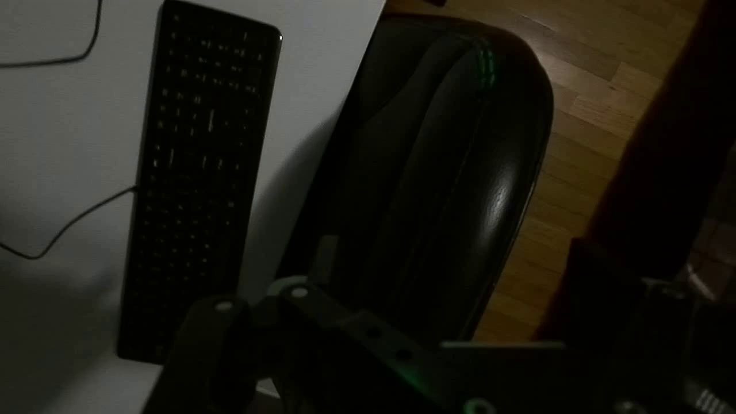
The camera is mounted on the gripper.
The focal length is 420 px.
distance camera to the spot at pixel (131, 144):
0.517 metres
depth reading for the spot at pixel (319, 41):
0.502 metres
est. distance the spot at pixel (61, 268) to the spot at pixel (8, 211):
0.092 metres
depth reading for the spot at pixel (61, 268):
0.550 metres
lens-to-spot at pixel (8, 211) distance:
0.529 metres
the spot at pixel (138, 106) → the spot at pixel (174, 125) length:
0.047 metres
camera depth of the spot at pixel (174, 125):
0.511 metres
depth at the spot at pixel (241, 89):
0.507 metres
